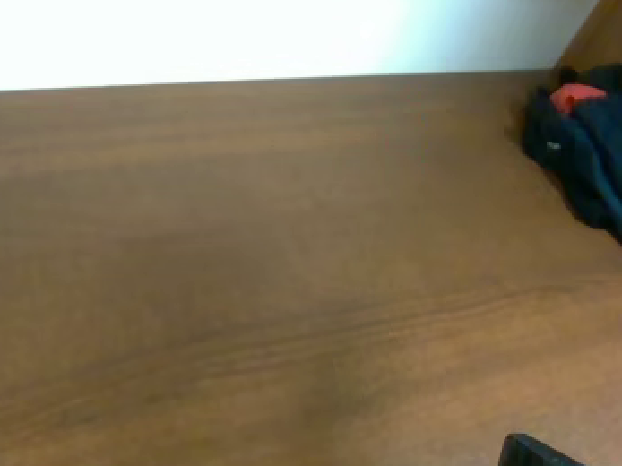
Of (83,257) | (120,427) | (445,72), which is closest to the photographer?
(120,427)

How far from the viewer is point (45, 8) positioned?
58.8 centimetres

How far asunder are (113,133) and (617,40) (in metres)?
0.831

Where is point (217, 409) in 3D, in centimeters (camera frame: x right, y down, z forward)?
(-7.1, 13.4, 43.2)

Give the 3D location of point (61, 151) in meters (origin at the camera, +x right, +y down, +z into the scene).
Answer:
(-0.261, -0.086, 0.582)

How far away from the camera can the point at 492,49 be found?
1000mm

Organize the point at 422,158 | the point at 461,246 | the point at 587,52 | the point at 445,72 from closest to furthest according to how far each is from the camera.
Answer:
the point at 461,246, the point at 422,158, the point at 445,72, the point at 587,52

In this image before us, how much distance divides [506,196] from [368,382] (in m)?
0.375

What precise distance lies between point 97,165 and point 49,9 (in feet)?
0.579

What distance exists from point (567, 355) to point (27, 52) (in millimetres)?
639

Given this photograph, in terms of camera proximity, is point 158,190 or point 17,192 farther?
point 158,190

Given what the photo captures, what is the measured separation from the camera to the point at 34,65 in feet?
2.046

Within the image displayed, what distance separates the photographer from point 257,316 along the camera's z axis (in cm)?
50.9

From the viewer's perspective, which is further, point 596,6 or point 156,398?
point 596,6

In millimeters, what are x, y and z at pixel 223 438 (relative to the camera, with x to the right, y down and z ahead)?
(-65, 151, 416)

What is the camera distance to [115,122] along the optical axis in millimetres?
643

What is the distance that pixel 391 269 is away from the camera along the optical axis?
60.7cm

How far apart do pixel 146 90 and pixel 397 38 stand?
38.0cm

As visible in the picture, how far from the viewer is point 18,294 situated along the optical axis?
0.444 metres

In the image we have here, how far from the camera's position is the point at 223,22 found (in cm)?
71.3

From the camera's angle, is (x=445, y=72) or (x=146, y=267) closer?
(x=146, y=267)

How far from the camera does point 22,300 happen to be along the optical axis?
441 millimetres

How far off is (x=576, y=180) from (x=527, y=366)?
1.135 feet
